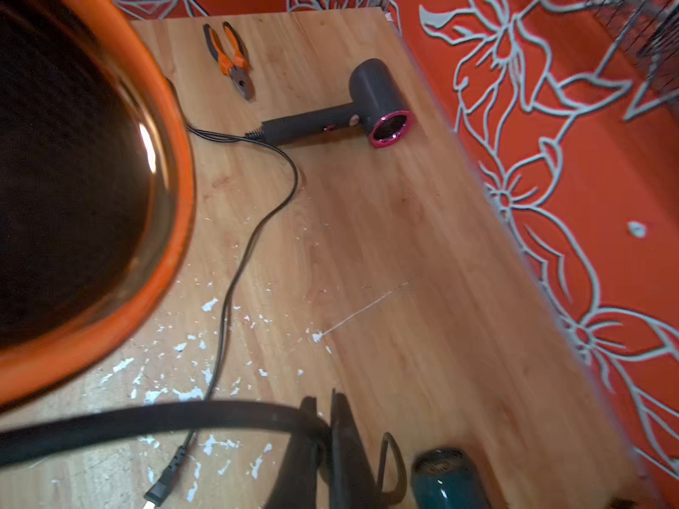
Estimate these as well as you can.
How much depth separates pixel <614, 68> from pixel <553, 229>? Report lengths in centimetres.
11.3
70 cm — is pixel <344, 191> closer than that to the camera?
Yep.
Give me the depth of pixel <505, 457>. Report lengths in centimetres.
38.1
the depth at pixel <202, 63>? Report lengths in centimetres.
46.3
